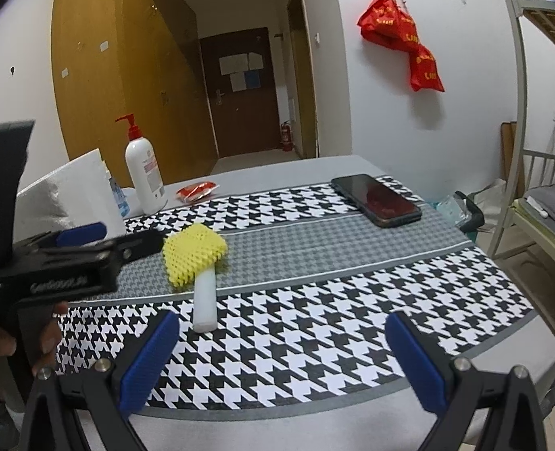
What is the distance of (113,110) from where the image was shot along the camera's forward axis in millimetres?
1154

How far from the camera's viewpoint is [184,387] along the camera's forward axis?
0.487 feet

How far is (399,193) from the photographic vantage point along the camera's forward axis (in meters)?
0.351

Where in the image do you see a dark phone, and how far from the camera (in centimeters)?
(376, 200), 34.1 centimeters

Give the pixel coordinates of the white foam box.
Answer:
[67,204]

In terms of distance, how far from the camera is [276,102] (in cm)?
352.5

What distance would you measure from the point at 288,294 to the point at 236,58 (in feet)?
12.925

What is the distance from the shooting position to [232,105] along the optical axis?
3486 mm

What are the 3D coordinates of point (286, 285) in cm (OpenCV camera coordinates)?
(0.9, 5.8, 23.6)

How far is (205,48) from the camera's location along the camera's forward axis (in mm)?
2966

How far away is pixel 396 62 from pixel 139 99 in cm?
161.4

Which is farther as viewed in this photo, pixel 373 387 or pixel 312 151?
pixel 312 151

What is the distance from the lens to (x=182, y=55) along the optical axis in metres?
2.197

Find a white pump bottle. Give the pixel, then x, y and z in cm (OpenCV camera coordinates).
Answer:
(145, 180), at (-24.2, -8.6, 40.4)

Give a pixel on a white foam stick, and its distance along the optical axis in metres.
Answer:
(205, 295), 0.221 metres

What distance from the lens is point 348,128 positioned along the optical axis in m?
1.301

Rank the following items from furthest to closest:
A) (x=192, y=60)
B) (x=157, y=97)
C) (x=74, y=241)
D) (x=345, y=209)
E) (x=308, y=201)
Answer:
(x=192, y=60) → (x=157, y=97) → (x=308, y=201) → (x=345, y=209) → (x=74, y=241)

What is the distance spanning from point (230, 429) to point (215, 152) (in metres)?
3.896

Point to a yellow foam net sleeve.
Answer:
[195, 256]

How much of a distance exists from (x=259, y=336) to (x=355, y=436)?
0.111 m

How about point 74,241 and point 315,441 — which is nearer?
point 315,441

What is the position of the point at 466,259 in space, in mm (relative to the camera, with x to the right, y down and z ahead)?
(218, 36, 223)
